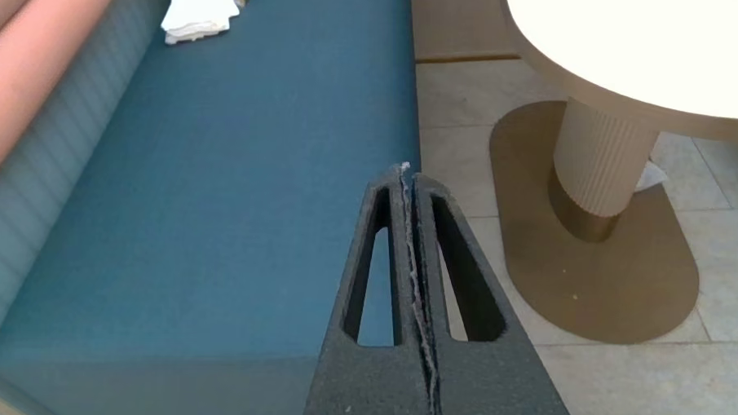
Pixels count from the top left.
> What's farther from the viewpoint: point (238, 369) or point (475, 144)?
(1) point (238, 369) (2) point (475, 144)
2
> dist point (159, 164) to point (475, 144)?
(1) 89.0 centimetres (2) 47.4 centimetres (3) 167.2 centimetres (4) 314.1 centimetres
1
> Quick one: depth of point (590, 318)?
(1) 107.9 centimetres (2) 235.5 centimetres (3) 49.4 centimetres
1
> Guess how far point (563, 143) is from the lens.
(1) 114.4 centimetres (2) 170.1 centimetres
1
> Work out how far point (244, 185) is from the camera's viewpoint.
(1) 643.6 centimetres (2) 149.5 centimetres (3) 72.1 centimetres (4) 310.2 centimetres
3
> Measure how far point (590, 318) and point (238, 369) are from each other.
(1) 77.9 centimetres (2) 134.1 centimetres
1
> Distance of point (563, 143) relative to point (244, 185)?
(1) 142.7 centimetres (2) 37.2 centimetres (3) 72.9 centimetres
3
